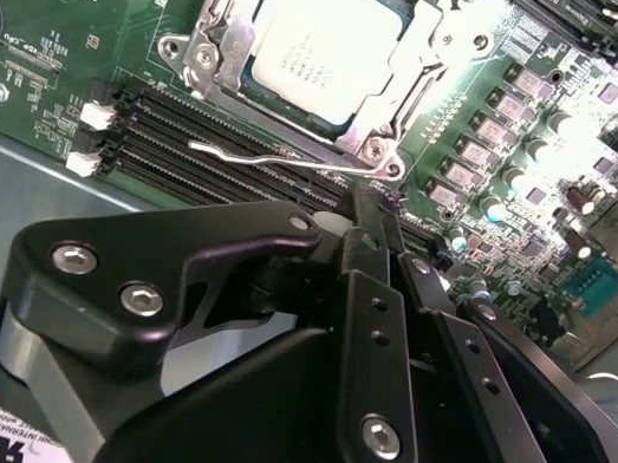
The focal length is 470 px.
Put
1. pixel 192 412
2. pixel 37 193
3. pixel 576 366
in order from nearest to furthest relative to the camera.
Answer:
pixel 192 412 → pixel 37 193 → pixel 576 366

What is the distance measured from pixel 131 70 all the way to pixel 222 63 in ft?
0.118

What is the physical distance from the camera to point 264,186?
19.2 cm

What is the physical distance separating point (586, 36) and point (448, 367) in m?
0.134

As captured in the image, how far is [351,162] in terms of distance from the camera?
186 mm

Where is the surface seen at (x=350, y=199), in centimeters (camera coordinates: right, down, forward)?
(1.3, -1.0, 14.6)

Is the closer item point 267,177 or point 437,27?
point 437,27

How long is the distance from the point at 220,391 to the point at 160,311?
0.015m

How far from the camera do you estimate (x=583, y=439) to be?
0.084 metres

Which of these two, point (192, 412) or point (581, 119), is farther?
point (581, 119)

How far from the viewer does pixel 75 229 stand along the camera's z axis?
0.256 ft

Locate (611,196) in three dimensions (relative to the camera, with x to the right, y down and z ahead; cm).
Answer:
(12.7, -1.5, 18.9)

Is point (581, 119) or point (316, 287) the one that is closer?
point (316, 287)

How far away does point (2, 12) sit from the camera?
0.544 feet

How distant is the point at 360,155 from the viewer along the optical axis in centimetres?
17.9

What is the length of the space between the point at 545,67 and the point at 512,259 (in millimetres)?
83

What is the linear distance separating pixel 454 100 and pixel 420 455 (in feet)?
0.450

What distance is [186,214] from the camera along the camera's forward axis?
9.5cm

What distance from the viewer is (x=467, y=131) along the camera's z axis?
0.586 ft

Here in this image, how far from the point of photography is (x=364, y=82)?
164 mm

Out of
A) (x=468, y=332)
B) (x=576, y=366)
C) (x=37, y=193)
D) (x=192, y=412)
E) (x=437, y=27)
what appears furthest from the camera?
(x=576, y=366)

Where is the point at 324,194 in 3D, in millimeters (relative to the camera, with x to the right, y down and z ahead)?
(6, -15, 192)
